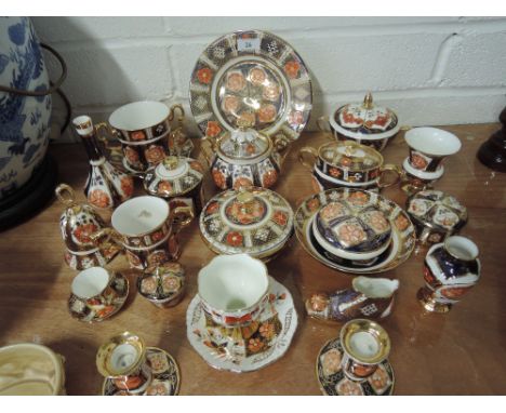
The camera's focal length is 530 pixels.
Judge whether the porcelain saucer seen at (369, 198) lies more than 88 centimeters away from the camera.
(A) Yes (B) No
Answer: B
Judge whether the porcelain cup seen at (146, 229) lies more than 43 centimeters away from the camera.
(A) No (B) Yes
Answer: B
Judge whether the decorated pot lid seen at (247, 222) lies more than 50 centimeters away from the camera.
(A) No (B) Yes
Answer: B
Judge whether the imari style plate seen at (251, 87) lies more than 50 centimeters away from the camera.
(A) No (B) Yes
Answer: B
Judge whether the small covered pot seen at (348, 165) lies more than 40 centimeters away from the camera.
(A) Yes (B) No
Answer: A
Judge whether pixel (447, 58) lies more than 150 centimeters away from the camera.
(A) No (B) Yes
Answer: A
